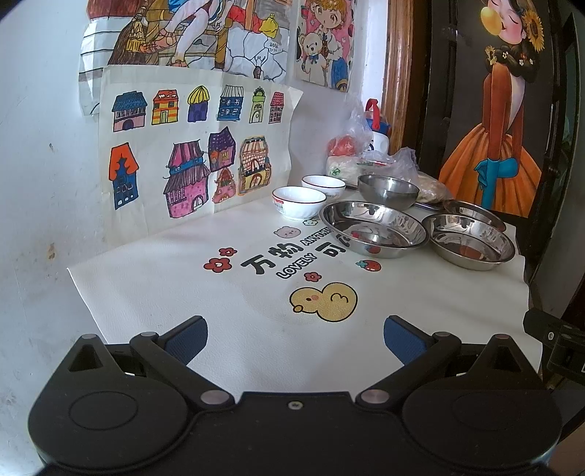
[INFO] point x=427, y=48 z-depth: 67.2cm
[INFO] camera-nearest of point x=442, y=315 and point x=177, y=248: point x=442, y=315
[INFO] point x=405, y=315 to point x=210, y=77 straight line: 39.6cm
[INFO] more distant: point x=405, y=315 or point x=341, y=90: point x=341, y=90
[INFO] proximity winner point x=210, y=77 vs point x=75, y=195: point x=75, y=195
